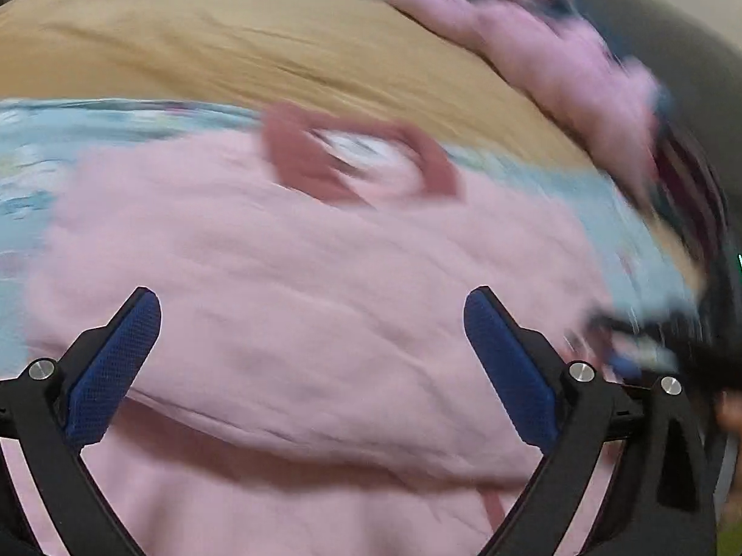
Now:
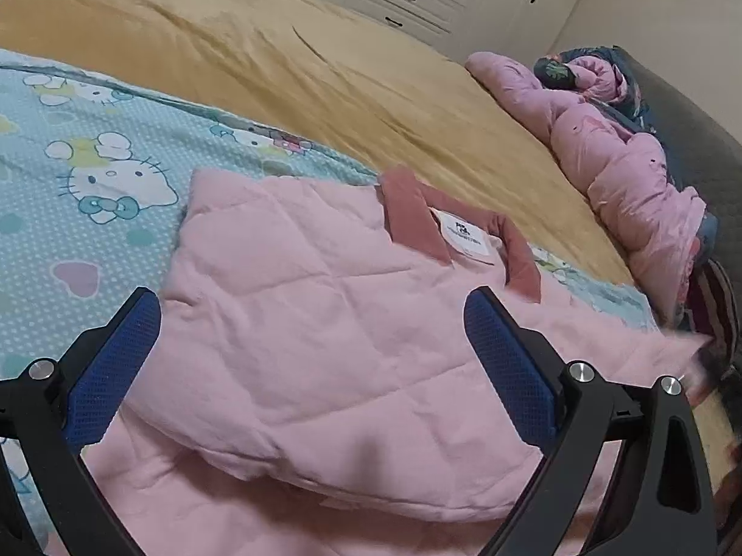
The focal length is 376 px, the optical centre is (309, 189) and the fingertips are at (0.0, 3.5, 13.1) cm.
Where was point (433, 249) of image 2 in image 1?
[313, 167]
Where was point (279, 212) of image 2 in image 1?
[148, 169]
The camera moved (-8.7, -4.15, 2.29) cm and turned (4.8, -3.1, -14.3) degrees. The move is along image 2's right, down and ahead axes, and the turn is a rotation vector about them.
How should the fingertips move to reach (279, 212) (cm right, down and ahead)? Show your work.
Same point in image 1: (148, 169)
Lens distortion: too large to triangulate
Depth by eye ≈ 25.9 cm
Right of the camera = (x - centre x) × depth / focal length = (279 - 309) × 25.9 / 376 = -2.1 cm
Down from the camera = (y - centre y) × depth / focal length = (212 - 189) × 25.9 / 376 = 1.6 cm
From the fingertips = (right, down, depth) - fingertips = (-2.1, 1.6, 25.9) - (0.0, 3.5, 13.1) = (-2.1, -1.9, 12.8) cm
Would the fingertips close on that exact spot? no
